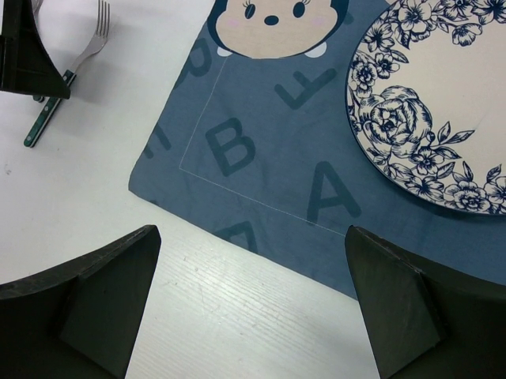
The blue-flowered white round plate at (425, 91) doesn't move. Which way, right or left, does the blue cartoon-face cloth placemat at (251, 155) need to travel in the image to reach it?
Right
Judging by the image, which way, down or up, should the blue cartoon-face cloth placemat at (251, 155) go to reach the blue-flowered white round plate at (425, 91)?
Up
